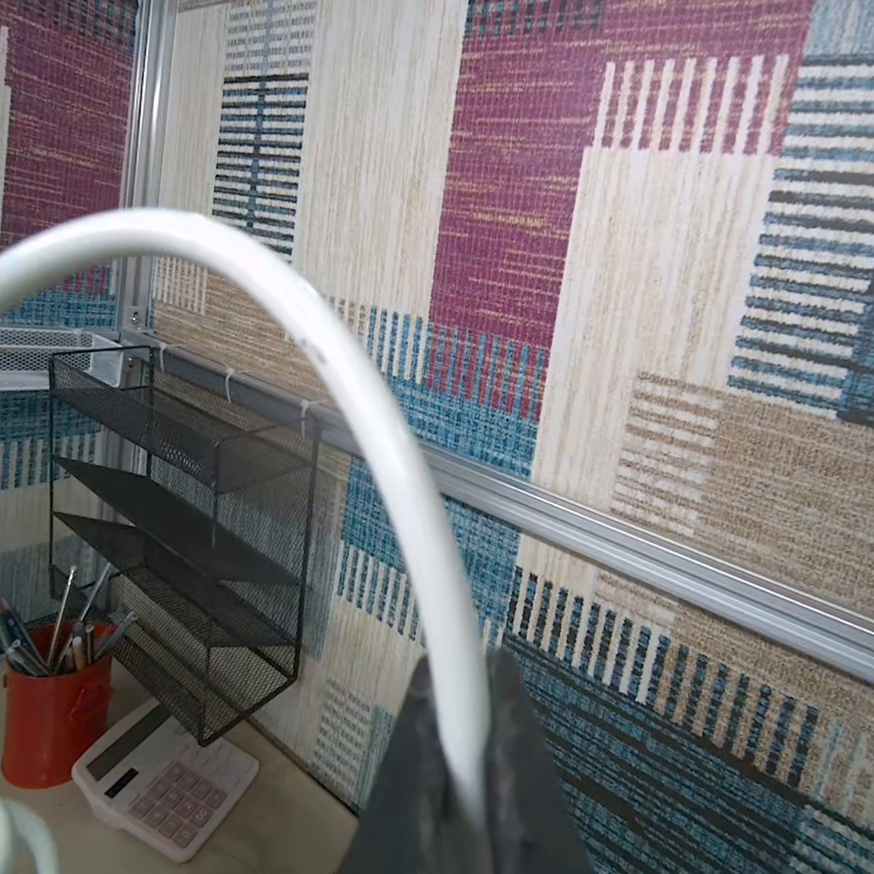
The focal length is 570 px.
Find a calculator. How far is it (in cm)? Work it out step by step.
Pixel: (162, 789)
Endpoints: (99, 740), (223, 817)
Apparent size = sqrt((223 - 99)^2 + (817 - 740)^2) = 146 px
Real size ≈ 14.9 cm
Depth = focal length * real size / apparent size = 570 * 14.9 / 146 = 58.2 cm
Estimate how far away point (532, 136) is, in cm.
49.7
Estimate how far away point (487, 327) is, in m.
0.54
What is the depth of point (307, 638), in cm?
68.2
